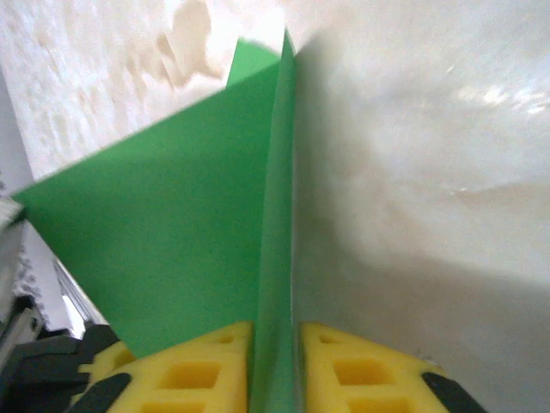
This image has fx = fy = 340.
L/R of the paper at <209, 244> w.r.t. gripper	left
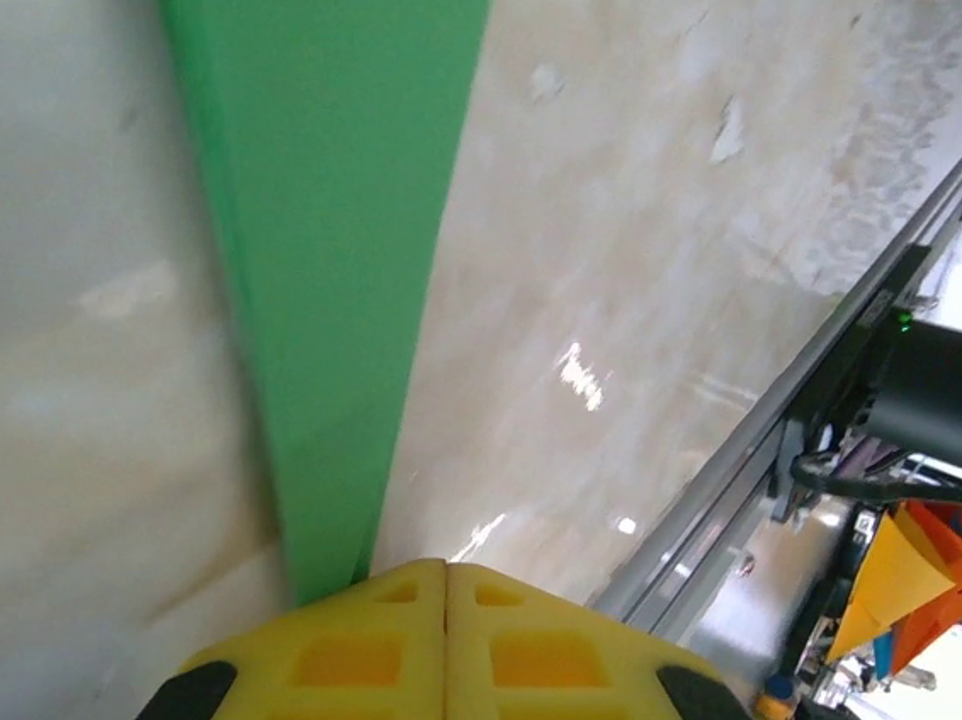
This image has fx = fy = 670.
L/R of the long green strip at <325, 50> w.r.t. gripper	left
